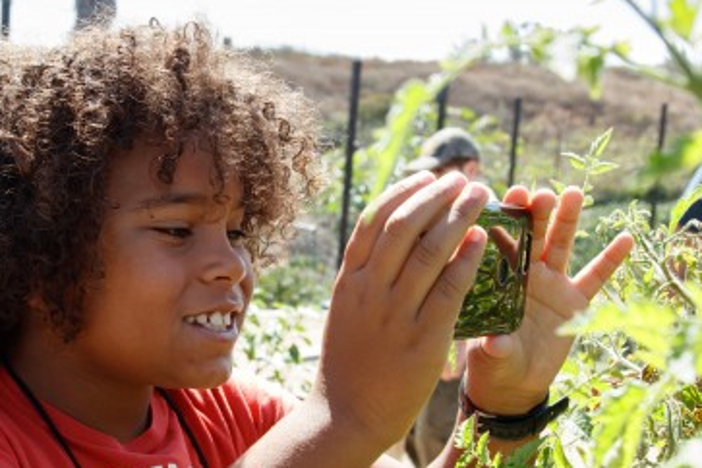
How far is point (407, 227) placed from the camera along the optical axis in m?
0.97

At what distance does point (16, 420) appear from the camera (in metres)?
1.29

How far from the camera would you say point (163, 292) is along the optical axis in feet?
4.26

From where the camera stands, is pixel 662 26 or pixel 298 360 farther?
pixel 298 360

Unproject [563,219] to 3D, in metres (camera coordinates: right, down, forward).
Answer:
(0.26, -0.02, 1.27)

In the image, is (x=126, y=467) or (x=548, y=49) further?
(x=126, y=467)

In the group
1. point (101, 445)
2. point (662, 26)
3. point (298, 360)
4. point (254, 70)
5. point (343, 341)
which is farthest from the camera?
point (298, 360)

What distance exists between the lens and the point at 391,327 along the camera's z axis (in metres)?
0.96

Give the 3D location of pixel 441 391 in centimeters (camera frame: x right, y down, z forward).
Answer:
(39, 68, 439)

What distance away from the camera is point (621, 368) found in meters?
0.79

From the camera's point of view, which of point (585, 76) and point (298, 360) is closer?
point (585, 76)

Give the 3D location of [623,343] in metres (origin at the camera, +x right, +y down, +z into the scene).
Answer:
(0.22, 0.09, 0.86)

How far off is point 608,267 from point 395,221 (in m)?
0.44

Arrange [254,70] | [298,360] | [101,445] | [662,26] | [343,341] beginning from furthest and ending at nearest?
[298,360] → [254,70] → [101,445] → [343,341] → [662,26]

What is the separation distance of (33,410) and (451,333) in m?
0.64

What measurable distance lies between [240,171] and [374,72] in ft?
105

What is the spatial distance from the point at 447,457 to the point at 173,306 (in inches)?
18.0

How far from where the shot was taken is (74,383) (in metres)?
1.42

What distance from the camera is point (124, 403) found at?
1460 mm

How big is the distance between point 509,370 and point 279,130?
2.08ft

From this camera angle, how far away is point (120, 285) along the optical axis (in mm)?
1333

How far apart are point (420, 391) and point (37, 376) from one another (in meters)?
0.69

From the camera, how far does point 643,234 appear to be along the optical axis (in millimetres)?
771
